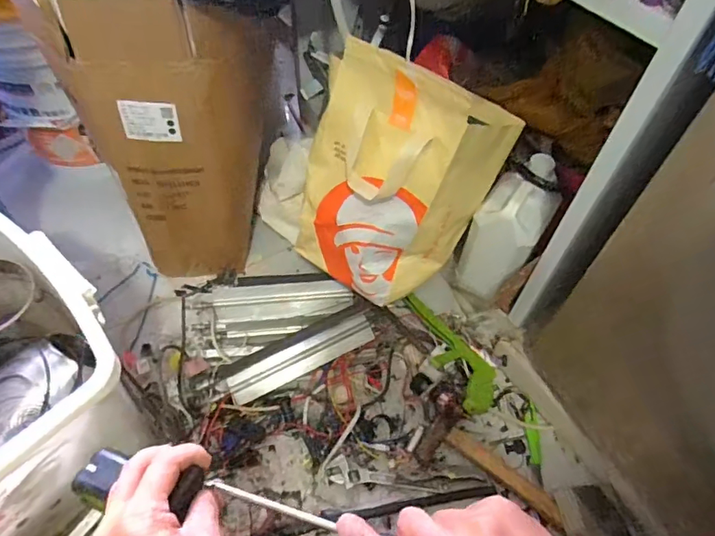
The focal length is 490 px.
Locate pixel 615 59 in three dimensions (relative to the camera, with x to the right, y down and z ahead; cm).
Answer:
(40.8, -33.0, 77.0)

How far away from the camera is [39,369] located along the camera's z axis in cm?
58.5

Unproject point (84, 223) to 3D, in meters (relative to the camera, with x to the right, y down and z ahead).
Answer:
(-0.627, -0.102, 1.119)

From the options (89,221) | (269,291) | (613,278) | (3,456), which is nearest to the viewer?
(3,456)

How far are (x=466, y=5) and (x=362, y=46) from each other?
352mm

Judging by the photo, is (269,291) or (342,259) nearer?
(342,259)

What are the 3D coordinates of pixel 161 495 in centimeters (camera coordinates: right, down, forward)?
(-12.9, 15.0, 32.0)

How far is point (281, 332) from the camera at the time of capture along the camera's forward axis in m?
0.880

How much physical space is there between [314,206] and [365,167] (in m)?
0.136

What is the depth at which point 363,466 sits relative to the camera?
0.778 metres

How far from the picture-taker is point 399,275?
2.638 ft

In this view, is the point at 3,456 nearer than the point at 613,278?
Yes

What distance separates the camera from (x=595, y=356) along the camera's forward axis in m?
0.638

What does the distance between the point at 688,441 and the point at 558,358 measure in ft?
0.649

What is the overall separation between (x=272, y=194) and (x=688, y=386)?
0.817 meters

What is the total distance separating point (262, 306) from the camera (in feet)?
3.100

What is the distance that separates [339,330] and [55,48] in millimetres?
593

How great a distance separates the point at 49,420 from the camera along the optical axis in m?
0.508

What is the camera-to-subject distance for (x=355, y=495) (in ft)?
2.454

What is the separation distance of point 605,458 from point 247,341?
1.942 ft

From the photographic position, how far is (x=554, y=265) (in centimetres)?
67.7

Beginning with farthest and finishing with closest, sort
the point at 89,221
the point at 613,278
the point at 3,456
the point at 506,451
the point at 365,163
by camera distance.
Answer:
the point at 89,221, the point at 506,451, the point at 365,163, the point at 613,278, the point at 3,456

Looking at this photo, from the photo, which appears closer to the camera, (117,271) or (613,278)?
(613,278)
